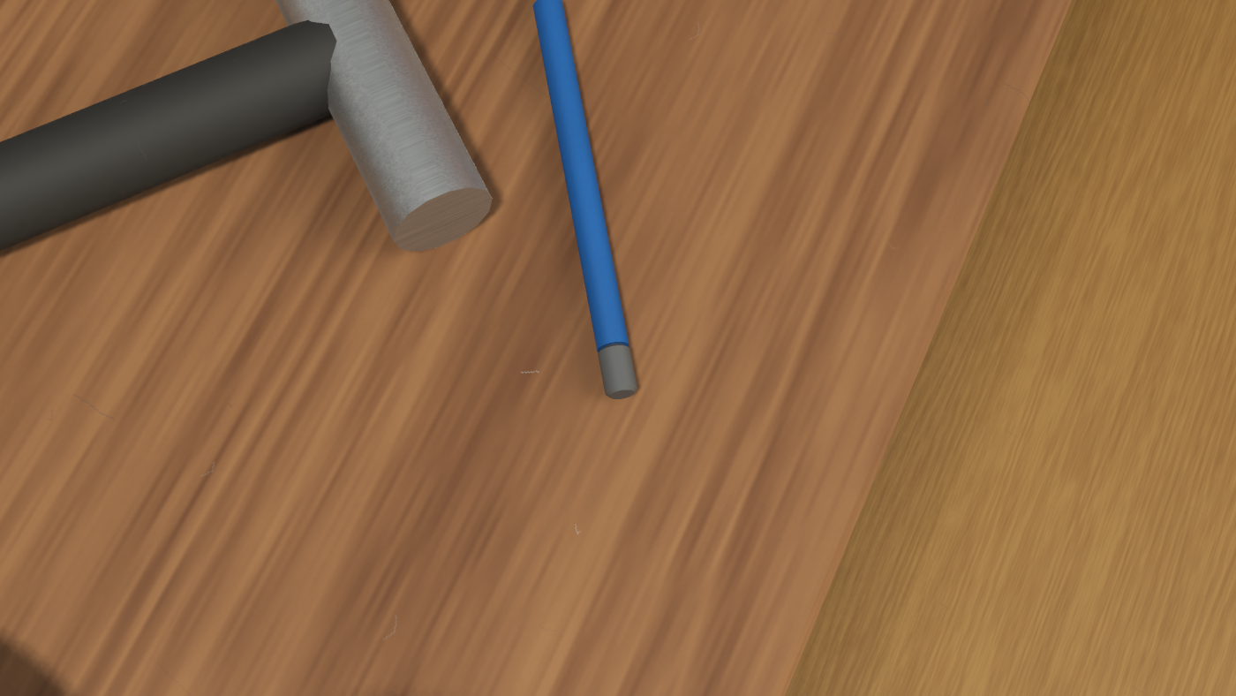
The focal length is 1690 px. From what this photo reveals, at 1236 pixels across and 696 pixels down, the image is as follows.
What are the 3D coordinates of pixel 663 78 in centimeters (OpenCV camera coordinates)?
(1.2, -7.3, 45.4)

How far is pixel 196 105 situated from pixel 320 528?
110 mm

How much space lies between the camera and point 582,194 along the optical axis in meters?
0.432

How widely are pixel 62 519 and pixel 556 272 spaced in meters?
0.135

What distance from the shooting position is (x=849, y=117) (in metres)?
0.450

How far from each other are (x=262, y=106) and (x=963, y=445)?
102.5cm

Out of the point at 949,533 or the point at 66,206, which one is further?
the point at 949,533

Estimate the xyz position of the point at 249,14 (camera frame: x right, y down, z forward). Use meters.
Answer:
(-0.101, -0.091, 0.461)

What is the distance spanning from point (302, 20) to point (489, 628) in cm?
16.3

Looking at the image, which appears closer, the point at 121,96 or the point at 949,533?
the point at 121,96

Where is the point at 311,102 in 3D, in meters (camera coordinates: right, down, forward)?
(-0.078, -0.063, 0.431)

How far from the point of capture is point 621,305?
1.389 ft

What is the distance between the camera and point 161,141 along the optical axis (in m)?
0.421

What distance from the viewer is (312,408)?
0.418 meters

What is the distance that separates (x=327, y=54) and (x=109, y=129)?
0.057 metres

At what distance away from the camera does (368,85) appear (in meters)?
0.422

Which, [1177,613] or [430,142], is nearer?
[430,142]

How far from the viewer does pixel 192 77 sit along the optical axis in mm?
424

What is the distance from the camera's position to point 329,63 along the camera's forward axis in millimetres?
428

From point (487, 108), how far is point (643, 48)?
46 millimetres

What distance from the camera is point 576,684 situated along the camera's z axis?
39.2 cm
